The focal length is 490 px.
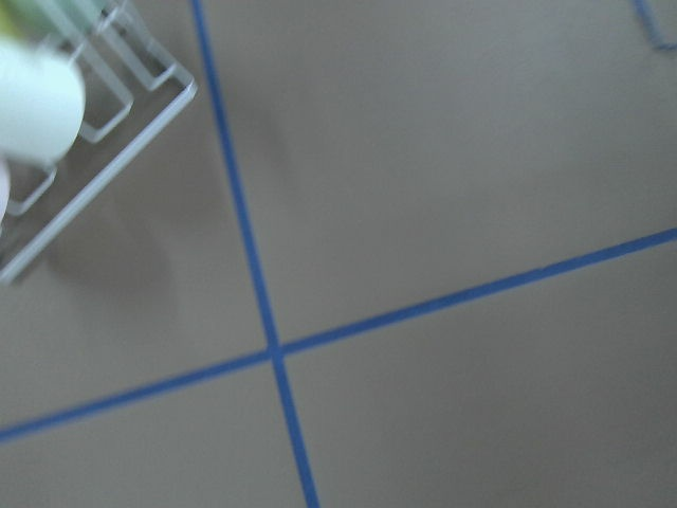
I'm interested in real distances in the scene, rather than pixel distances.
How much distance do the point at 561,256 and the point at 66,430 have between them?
0.433 m

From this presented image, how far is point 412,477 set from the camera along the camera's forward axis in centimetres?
38.8

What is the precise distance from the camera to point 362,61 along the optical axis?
452 millimetres

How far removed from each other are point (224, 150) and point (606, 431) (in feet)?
1.298

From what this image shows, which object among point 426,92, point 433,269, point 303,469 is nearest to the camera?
point 303,469

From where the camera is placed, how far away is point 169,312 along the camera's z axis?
41.3 cm

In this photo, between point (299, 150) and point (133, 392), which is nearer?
point (133, 392)

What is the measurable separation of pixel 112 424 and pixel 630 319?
43.4 cm

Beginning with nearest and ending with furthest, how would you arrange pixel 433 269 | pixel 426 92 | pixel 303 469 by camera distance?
pixel 303 469
pixel 433 269
pixel 426 92

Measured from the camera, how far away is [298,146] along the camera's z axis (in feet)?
1.438

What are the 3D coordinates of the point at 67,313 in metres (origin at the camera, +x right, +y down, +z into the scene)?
(-0.228, 0.048, 0.413)

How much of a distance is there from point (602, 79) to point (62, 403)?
1.791 feet

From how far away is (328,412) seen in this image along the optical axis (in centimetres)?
39.7

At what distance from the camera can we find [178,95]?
0.446m

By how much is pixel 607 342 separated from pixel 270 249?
0.292 meters

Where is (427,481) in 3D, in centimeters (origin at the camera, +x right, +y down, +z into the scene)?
(7.0, 17.7, 38.7)

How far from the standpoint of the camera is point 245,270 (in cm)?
41.9

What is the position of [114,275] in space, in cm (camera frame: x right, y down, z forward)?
(-19.1, 1.6, 41.9)

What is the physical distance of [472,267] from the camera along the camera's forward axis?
0.418m

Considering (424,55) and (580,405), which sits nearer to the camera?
(580,405)

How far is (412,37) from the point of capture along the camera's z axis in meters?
0.456

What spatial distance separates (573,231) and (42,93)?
0.417 meters

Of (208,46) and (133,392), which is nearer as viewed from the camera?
(133,392)
